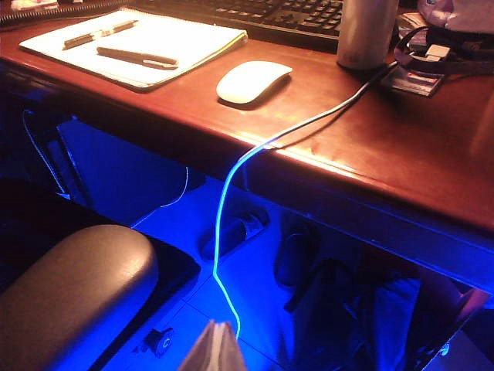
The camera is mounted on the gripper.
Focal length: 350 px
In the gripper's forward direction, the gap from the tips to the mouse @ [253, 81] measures 360 millimetres.
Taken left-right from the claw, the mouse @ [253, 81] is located 6 millimetres to the right.
